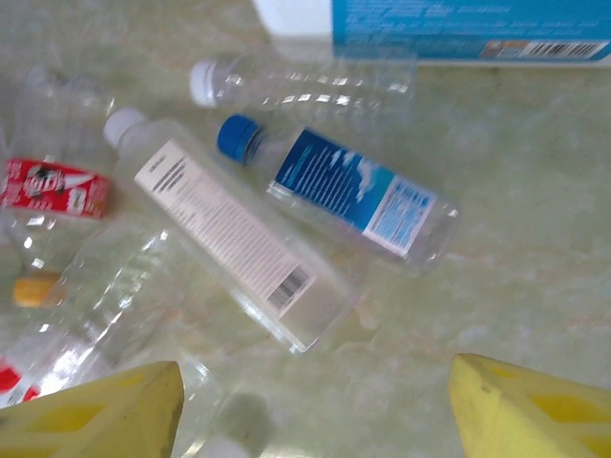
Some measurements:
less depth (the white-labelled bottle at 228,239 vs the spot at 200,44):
The white-labelled bottle at 228,239
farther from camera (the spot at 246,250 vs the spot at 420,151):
The spot at 420,151
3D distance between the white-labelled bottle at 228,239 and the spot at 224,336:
9.0 cm
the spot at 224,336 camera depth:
27.2 cm
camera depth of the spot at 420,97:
27.9 cm
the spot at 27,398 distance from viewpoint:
21.6 cm
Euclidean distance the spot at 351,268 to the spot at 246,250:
8.6 cm
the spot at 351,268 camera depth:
27.0 cm
